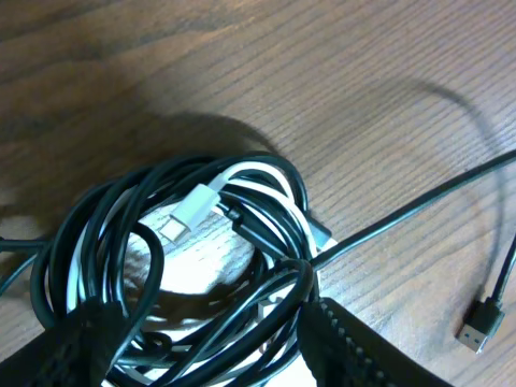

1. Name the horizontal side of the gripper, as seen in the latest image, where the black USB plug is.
right
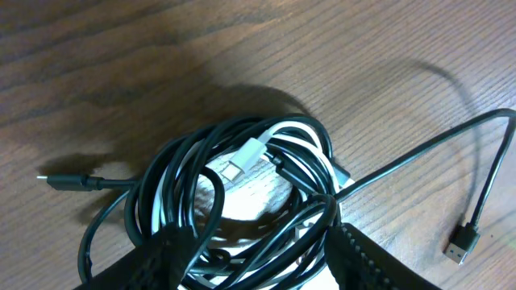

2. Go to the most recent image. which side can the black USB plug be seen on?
right
